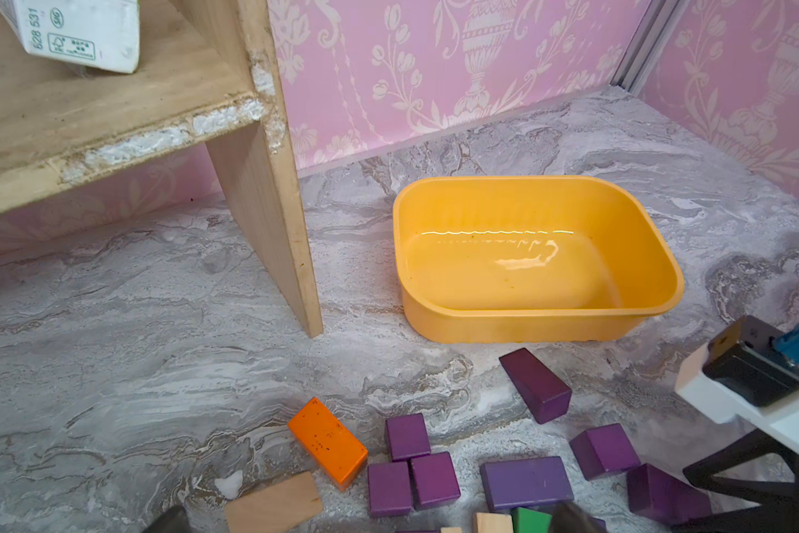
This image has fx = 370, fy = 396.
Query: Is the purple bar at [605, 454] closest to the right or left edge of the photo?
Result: right
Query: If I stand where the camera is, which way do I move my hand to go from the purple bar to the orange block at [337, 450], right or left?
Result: left
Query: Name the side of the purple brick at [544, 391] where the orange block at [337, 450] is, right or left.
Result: left
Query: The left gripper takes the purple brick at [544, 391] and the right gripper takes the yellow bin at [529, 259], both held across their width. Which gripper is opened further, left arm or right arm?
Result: right arm
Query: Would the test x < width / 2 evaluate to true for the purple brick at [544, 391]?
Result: no
